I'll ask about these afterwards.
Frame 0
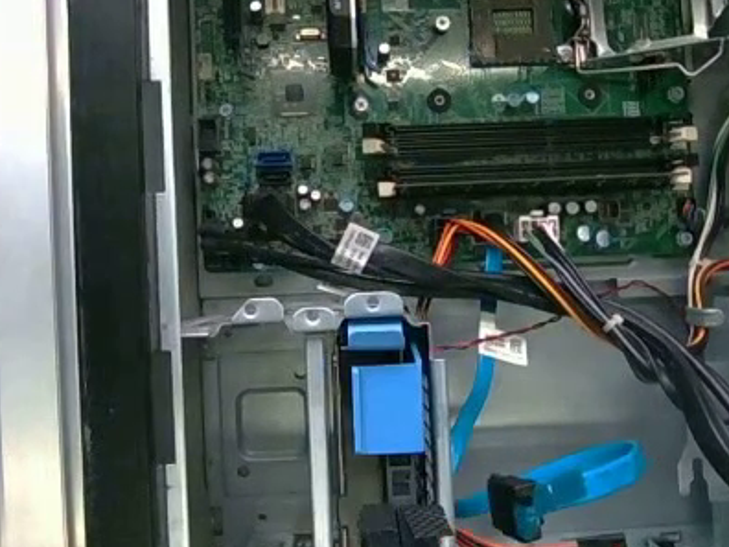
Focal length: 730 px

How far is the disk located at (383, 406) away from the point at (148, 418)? 6.7 cm
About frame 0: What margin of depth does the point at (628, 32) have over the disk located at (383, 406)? 14.4 cm
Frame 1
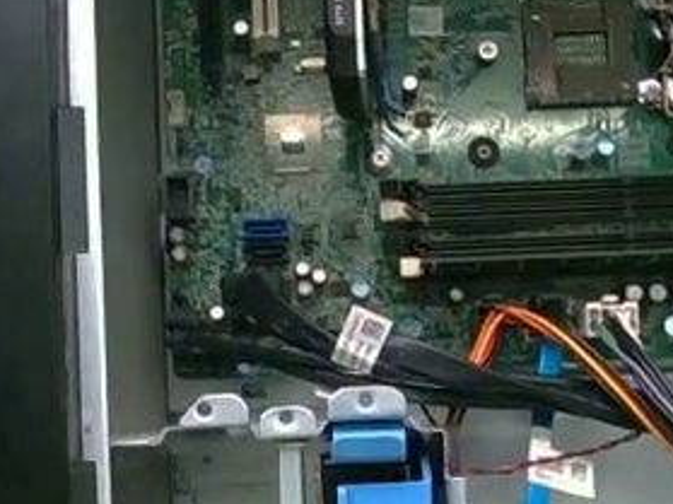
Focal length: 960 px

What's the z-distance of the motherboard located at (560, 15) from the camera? 36.9 cm
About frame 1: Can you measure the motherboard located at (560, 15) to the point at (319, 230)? 12.2 cm
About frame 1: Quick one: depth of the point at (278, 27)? 36.8 cm
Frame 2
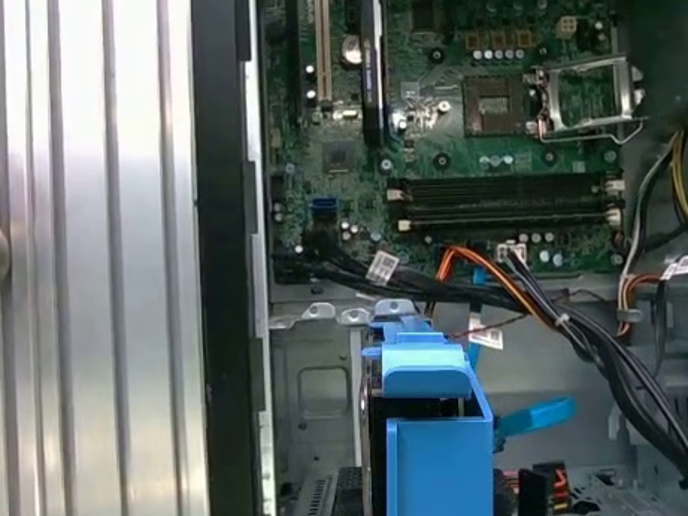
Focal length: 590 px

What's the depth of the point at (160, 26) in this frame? 44.3 cm
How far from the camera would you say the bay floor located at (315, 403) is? 41.7 cm
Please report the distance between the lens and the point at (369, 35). 34.4 cm
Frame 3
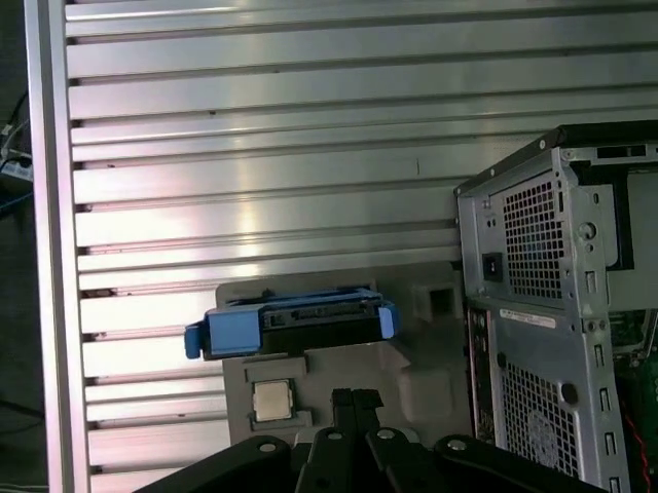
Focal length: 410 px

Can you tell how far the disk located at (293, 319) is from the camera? 22.2 cm
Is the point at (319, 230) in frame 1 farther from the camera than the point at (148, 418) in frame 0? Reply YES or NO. YES
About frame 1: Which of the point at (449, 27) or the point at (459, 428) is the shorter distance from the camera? The point at (459, 428)
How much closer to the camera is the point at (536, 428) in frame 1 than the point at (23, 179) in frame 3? 88.4 cm
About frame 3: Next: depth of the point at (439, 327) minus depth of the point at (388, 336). 16.0 cm
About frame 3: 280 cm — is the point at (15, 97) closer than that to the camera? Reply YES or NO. YES
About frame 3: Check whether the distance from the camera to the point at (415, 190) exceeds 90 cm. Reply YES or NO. NO
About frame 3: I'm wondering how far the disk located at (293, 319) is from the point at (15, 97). 145.0 cm
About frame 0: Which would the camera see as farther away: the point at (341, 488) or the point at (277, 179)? The point at (277, 179)
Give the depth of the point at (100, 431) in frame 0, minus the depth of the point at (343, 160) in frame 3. -18.8 cm
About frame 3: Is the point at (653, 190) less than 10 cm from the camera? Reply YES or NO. NO
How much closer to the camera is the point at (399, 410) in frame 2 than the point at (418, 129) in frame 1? 25.0 cm
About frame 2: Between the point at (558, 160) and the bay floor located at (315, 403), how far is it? 24.0 cm
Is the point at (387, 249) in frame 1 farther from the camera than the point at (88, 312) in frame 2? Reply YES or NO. NO
